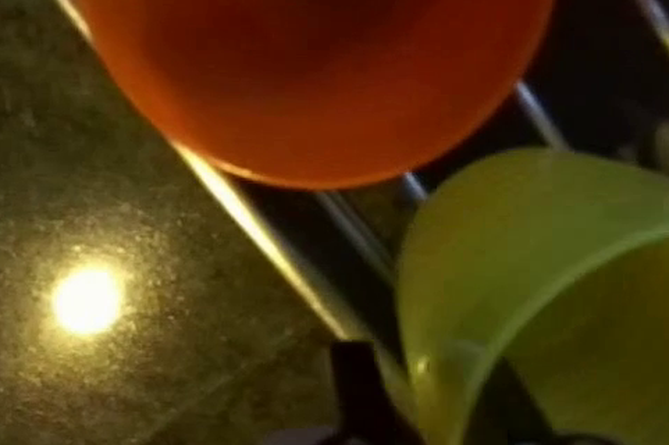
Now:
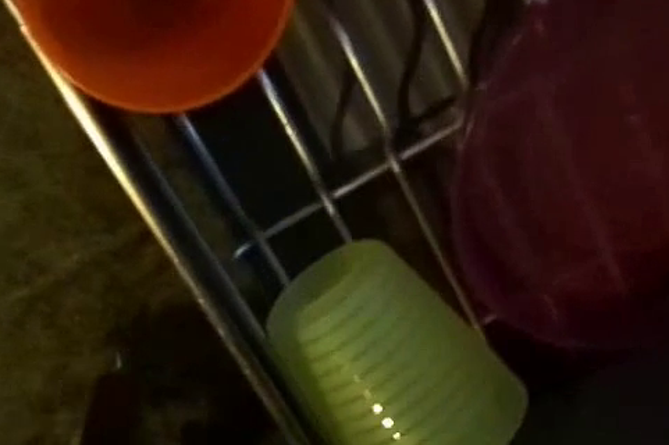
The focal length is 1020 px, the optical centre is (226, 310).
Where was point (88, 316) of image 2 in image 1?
[311, 404]
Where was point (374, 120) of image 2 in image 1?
out of view
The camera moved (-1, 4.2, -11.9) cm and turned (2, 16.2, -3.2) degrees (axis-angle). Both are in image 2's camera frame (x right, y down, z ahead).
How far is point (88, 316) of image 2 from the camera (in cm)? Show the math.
Same point in image 1: (311, 404)
Lens distortion: small
Without the rotation = (311, 404) rotated by (-2, -16.2, 3.2) degrees = (13, 439)
Parallax in y = 439 − 316 = 123 px
Pixels from centre = 439 − 310 = 129 px
Depth = (focal length × move down − pixels from centre × move ahead) ÷ parallax = (1020 × 4.2 − 129 × (-11.9)) ÷ 123 = (4284 − (-1535.1)) ÷ 123 = 5819.1 ÷ 123 = 47.3 cm
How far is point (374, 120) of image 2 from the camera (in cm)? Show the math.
Same point in image 1: out of view, so can't triangulate
Estimated depth ≈ 39.8 cm
